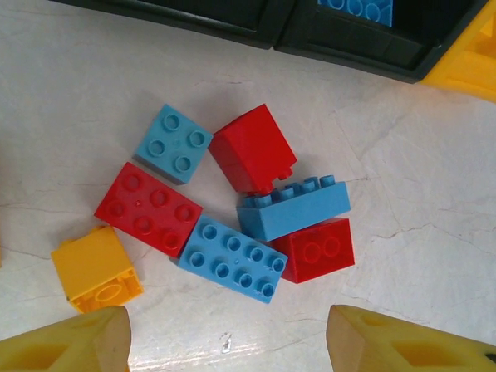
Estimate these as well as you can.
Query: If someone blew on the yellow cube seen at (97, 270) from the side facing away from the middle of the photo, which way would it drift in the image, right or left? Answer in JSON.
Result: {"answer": "right"}
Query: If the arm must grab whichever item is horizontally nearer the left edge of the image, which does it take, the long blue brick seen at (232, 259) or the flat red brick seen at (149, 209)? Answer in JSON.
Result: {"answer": "the flat red brick"}
